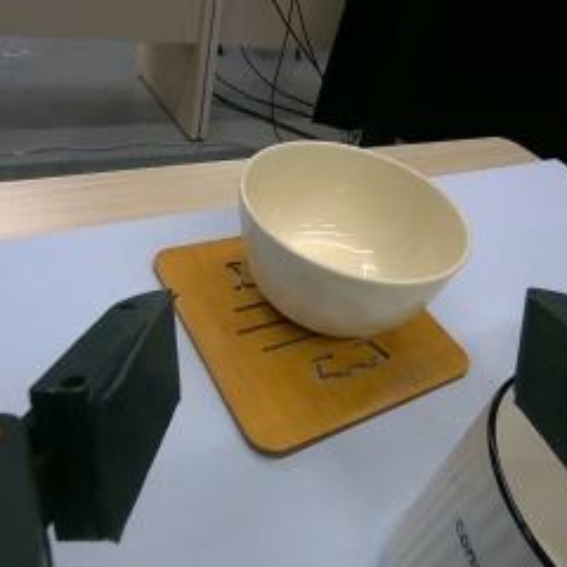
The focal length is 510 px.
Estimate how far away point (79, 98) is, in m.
1.79
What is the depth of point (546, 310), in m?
0.09
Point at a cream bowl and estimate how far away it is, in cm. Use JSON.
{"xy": [353, 230], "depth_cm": 31.5}
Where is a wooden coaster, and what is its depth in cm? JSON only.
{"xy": [305, 383], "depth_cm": 25.0}
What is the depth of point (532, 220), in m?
0.44
